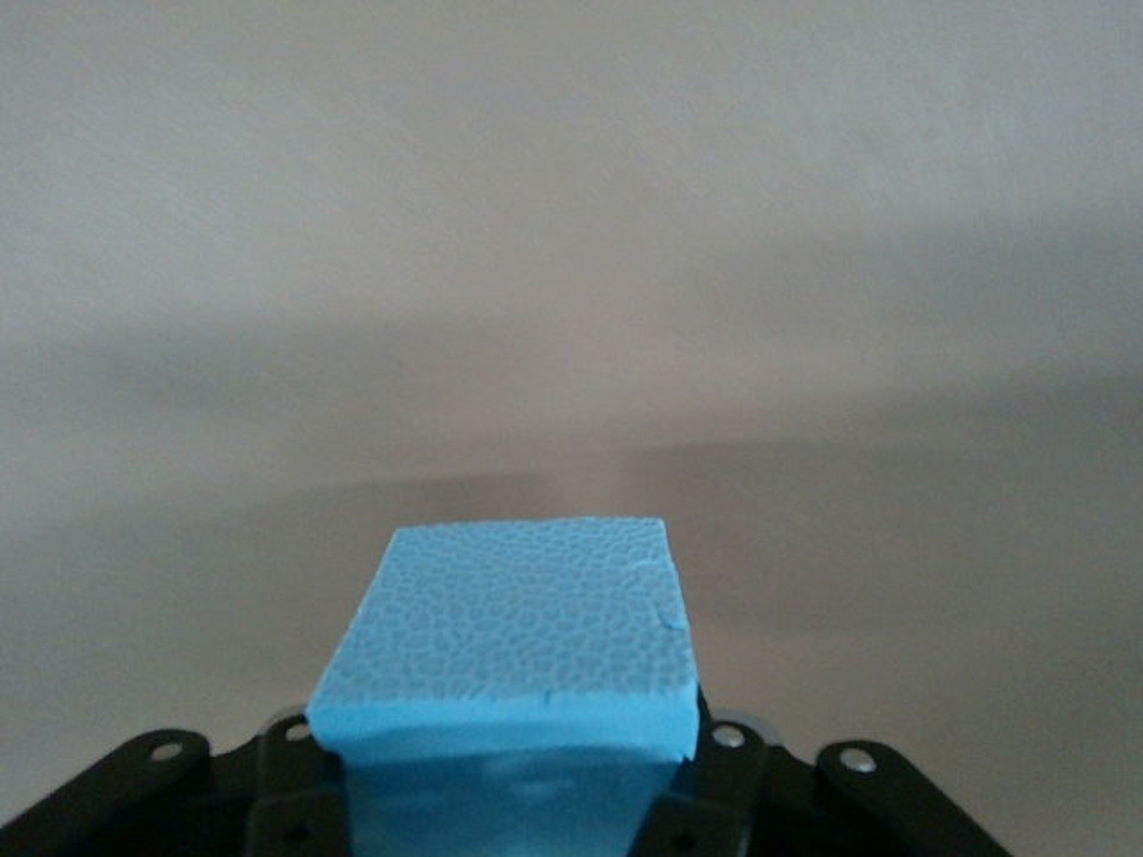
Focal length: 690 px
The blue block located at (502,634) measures 2.2 in across.
